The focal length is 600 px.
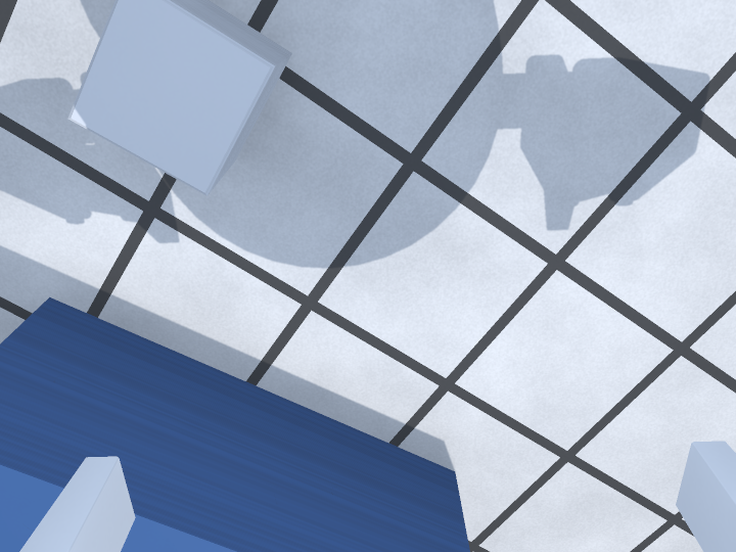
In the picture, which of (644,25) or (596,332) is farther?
(596,332)

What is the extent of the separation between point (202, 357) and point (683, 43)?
0.513 feet

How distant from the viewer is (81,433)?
14.2cm

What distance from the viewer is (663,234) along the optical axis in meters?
0.168

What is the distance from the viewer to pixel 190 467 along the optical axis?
150 mm

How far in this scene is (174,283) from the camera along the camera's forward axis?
0.174m

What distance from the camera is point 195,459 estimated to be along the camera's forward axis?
0.501 ft

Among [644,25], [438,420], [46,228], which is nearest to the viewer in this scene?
[644,25]

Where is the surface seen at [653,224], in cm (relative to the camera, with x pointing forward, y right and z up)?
(16.7, 7.9, 1.4)

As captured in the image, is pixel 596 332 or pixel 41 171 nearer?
pixel 41 171

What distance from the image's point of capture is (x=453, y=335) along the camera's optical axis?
18.2 cm

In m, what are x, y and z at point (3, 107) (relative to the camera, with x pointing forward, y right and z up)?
(0.153, -0.093, 0.043)

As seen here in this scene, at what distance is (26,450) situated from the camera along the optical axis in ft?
0.430

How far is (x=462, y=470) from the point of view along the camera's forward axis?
20.4 centimetres

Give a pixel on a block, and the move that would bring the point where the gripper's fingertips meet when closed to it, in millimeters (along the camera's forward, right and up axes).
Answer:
[201,452], offset (52, -49, -10)

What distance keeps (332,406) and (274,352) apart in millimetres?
27

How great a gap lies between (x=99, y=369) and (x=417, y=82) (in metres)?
0.113

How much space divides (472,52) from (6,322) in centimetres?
15.4
